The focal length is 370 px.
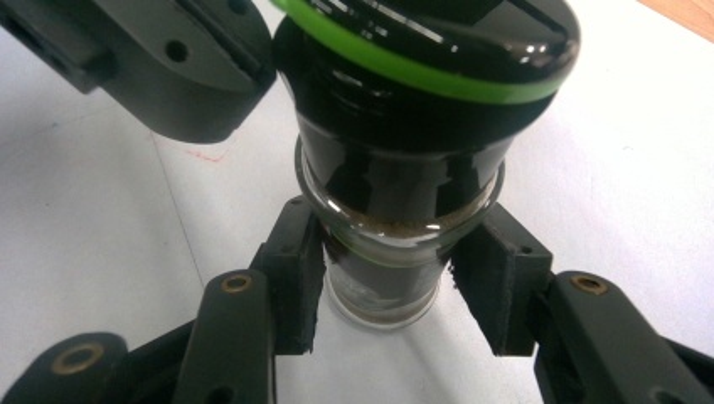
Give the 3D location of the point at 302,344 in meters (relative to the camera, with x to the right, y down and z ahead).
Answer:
(-0.011, 0.029, 0.073)

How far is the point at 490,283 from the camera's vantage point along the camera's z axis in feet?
0.254

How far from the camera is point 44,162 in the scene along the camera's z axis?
172 mm

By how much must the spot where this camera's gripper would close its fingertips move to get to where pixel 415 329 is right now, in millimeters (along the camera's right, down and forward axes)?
(12, 39, 18)

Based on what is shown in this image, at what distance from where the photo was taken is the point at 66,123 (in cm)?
18.4

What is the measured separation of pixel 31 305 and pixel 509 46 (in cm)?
17.9

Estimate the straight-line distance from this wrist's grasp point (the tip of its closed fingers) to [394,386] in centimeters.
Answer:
5.6

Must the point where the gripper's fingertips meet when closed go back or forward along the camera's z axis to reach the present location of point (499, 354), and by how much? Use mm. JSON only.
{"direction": "back", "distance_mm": 37}

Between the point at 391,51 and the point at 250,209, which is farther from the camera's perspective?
the point at 250,209

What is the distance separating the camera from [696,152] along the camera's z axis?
16.7 centimetres

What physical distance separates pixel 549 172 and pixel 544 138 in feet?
0.065

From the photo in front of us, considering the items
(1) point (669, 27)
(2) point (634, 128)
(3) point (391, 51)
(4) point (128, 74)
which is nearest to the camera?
(3) point (391, 51)

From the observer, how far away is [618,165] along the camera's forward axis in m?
0.165

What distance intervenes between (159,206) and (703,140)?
9.86 inches

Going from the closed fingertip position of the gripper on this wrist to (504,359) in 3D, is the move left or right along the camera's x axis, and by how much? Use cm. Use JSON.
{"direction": "right", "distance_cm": 4.2}

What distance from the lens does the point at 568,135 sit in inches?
6.86

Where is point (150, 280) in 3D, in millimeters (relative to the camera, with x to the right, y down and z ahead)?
(-80, 31, 141)

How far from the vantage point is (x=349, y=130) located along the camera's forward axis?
4.1cm

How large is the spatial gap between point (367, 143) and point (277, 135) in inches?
5.69

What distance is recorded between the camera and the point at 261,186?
0.536 feet

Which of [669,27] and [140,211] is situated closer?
[140,211]

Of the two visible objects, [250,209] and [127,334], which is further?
[250,209]

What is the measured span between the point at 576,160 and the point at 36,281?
233 millimetres

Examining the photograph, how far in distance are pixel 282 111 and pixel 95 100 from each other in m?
0.101

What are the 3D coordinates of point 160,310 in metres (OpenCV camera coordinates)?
(-0.073, 0.041, 0.135)

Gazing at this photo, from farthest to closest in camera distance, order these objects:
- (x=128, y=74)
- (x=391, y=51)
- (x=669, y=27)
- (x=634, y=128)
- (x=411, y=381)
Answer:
(x=669, y=27), (x=634, y=128), (x=411, y=381), (x=128, y=74), (x=391, y=51)

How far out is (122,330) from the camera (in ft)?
0.432
